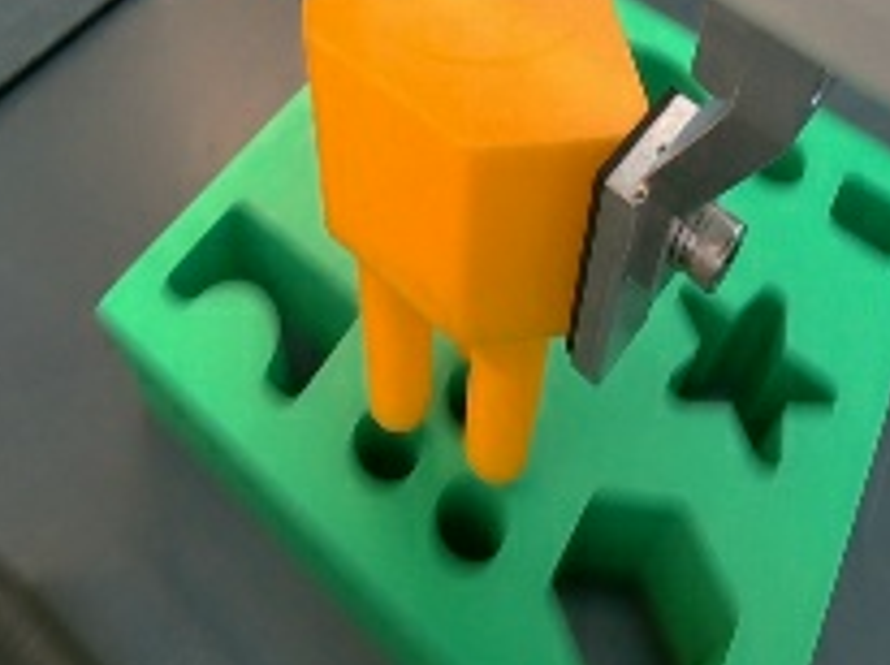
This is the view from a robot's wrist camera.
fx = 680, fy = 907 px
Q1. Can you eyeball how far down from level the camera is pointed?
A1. 54 degrees

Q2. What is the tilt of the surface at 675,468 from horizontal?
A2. 1 degree

